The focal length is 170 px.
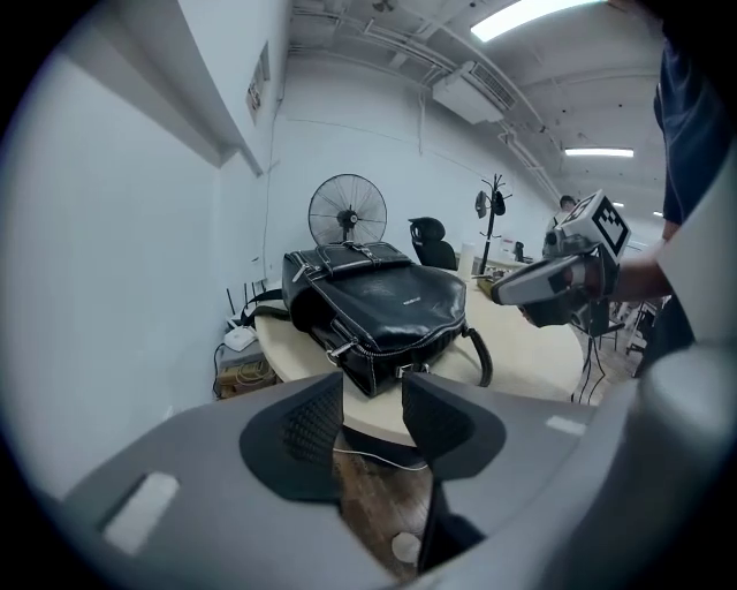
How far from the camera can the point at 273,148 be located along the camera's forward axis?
4.073 feet

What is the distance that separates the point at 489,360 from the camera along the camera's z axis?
20.8 cm

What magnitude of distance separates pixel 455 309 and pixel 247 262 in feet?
4.908

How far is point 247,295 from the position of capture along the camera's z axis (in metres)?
1.177

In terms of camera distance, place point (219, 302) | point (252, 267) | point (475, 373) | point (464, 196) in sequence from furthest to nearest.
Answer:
point (464, 196) → point (252, 267) → point (219, 302) → point (475, 373)

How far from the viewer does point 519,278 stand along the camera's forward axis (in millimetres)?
152

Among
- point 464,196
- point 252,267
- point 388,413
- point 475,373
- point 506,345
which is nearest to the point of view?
point 388,413

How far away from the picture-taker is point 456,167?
1.988 meters

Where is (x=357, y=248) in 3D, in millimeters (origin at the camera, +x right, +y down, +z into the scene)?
(-23, -82, 323)

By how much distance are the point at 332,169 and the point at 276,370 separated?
185.6cm

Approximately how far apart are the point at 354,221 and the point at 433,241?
2.744 feet

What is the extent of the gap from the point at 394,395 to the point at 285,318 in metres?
0.259

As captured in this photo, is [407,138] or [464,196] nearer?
[407,138]

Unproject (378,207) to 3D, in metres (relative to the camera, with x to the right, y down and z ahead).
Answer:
(0.084, -0.803, 1.576)

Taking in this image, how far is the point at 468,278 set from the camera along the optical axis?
2.340 feet

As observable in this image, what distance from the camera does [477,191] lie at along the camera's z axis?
7.169ft

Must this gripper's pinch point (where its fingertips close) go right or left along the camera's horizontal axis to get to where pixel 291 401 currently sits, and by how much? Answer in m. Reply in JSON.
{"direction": "left", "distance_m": 0.038}

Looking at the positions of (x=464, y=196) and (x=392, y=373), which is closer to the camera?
(x=392, y=373)

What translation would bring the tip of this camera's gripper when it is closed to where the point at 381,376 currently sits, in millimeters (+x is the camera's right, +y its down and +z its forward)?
(5, 40, 68)

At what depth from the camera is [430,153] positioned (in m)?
1.819

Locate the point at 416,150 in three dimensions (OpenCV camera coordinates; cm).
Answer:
(57.5, -173.6, 175.2)

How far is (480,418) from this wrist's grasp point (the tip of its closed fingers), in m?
0.071

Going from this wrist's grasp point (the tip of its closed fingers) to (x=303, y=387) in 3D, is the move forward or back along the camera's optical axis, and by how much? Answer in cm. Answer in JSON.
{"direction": "back", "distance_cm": 4.2}

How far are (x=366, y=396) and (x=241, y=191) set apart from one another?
1.488 meters

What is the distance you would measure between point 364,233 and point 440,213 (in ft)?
3.787

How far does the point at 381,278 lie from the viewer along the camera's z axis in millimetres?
291

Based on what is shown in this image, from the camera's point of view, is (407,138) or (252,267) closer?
(252,267)
